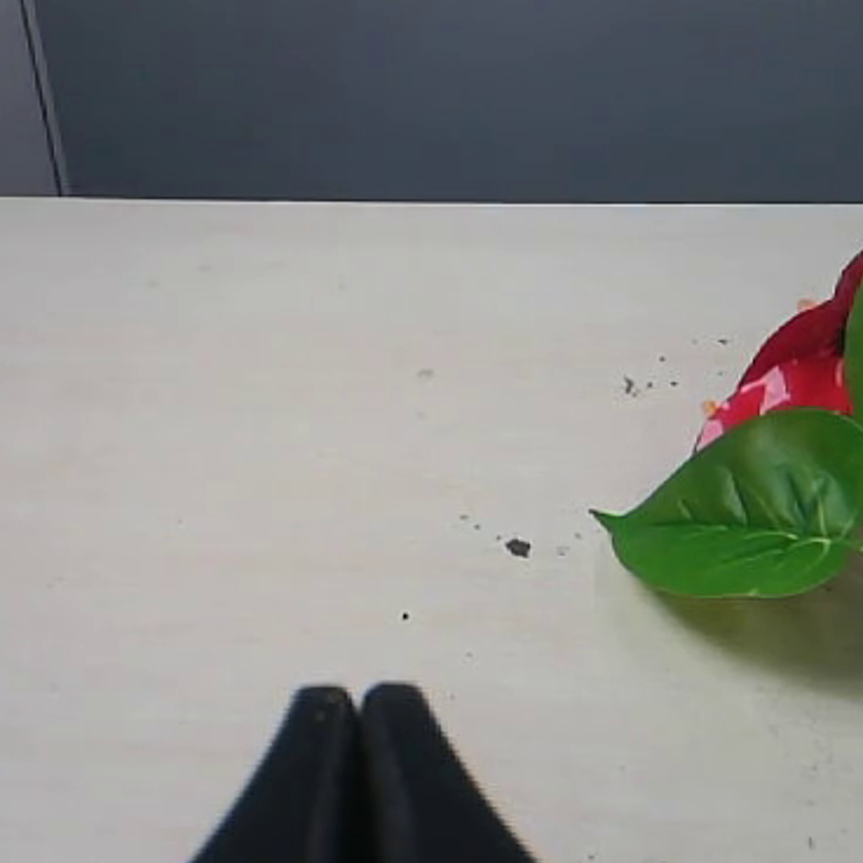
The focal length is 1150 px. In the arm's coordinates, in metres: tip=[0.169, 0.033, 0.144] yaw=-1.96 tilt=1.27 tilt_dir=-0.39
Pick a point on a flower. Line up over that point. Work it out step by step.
Flower: at (793, 369)
Going straight down, the gripper lands: below the image
Gap right in the image ~ 0.147 m
Gap up in the image ~ 0.248 m
Image right, in the arm's axes = (cos(yaw), sin(yaw)) = (cos(-1.96), sin(-1.96)) = (-0.379, -0.925)
Image up, in the arm's axes = (-sin(yaw), cos(yaw)) = (0.925, -0.379)
Move = gap right * image right + gap up * image up = 0.147 * (-0.379, -0.925) + 0.248 * (0.925, -0.379) = (0.174, -0.230) m
Target = tip + move = (0.169, 0.033) + (0.174, -0.230) = (0.343, -0.197) m
Length of the move = sqrt(0.174**2 + (-0.230)**2) = 0.288 m
Lined up before the move (within 0.02 m)? 0.288 >= 0.02, so no
